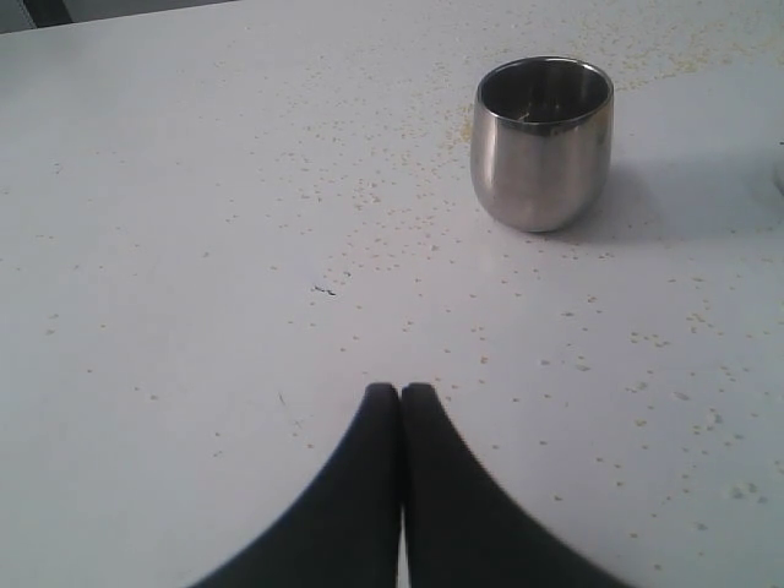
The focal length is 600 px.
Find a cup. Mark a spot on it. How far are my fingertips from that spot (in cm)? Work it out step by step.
Where the fingertips would meet: pixel (398, 428), depth ≈ 12.0 cm
Cup: pixel (543, 109), depth ≈ 34.0 cm
Forward = object depth − fingertip depth = 34.0 − 12.0 = 22.0 cm
Right of the fingertips ≈ 8.4 cm
Down from the fingertips ≈ -12.0 cm
Distance = √(forward² + right² + down²) = √(22.0² + 8.4² + (-12.0)²) = 26.4 cm
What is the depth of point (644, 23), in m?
0.501
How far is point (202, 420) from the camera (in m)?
0.274
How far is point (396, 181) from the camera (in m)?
0.387
